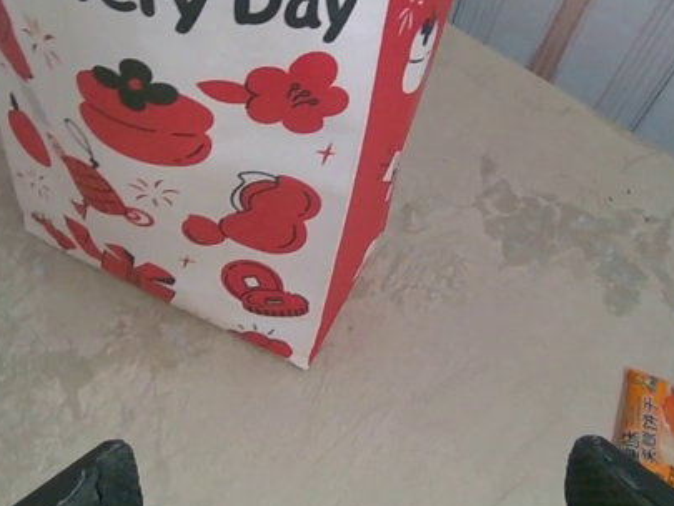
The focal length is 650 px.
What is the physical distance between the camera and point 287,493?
0.357m

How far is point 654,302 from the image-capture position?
1.614ft

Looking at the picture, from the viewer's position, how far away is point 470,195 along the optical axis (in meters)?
0.526

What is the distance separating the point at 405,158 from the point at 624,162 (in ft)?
0.701

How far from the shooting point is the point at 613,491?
0.076 metres

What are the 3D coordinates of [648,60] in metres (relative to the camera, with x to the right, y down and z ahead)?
(0.312, -0.192, 0.640)

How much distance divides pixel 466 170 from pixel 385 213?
0.189 m

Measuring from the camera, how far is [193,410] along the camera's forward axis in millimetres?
376

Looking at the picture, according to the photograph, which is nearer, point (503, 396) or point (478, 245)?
point (503, 396)

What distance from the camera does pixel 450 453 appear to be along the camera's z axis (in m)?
0.388

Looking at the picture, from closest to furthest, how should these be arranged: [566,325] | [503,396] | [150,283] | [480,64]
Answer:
[150,283]
[503,396]
[566,325]
[480,64]

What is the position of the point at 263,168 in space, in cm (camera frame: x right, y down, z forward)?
(-3.1, -3.6, 27.9)

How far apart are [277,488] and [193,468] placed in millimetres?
47

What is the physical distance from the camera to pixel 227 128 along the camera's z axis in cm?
26.2

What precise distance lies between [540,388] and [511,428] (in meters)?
0.039

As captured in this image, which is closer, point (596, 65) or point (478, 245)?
point (478, 245)

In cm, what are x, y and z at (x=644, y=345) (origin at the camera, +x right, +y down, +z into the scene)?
(22.2, 6.7, 46.5)

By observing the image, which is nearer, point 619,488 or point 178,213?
point 619,488

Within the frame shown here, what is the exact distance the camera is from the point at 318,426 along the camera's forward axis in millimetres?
383

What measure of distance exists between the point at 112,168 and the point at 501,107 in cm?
41.2

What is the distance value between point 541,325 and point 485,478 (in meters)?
0.126

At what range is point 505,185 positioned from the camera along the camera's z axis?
541 millimetres

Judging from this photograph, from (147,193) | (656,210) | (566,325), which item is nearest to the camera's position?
(147,193)
